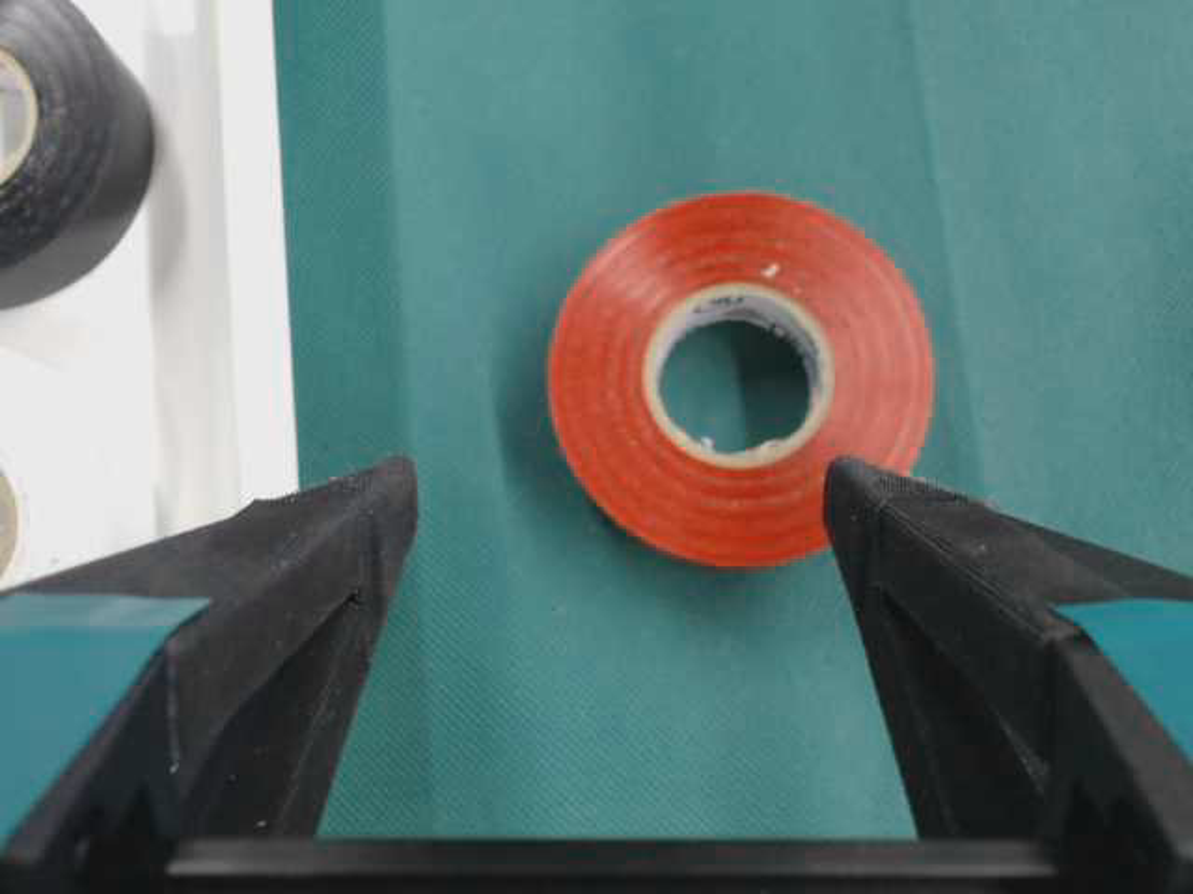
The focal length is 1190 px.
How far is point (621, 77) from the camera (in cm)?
25.9
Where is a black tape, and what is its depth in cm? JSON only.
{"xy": [71, 196], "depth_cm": 23.8}
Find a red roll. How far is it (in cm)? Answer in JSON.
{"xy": [772, 261], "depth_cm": 23.1}
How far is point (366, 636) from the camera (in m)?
0.148
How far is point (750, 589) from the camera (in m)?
0.238
